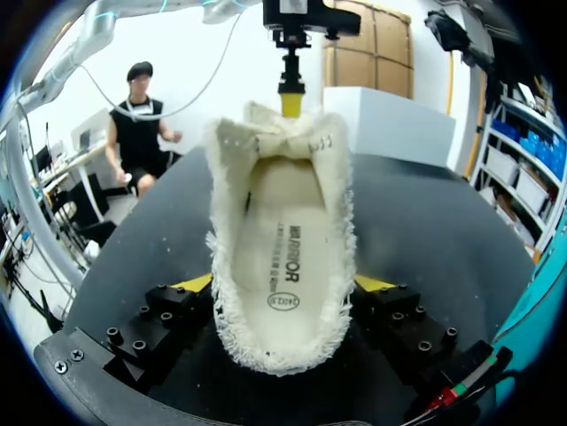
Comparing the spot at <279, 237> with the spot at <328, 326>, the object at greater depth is the spot at <279, 237>.
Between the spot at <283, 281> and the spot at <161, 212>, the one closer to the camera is the spot at <283, 281>.
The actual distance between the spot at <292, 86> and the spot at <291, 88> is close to 3 mm.
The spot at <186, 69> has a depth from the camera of 1105 mm.
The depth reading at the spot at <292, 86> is 155 mm.
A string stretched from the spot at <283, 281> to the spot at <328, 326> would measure 43 mm.
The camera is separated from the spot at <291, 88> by 157 mm.
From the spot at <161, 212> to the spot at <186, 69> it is 1654 mm.
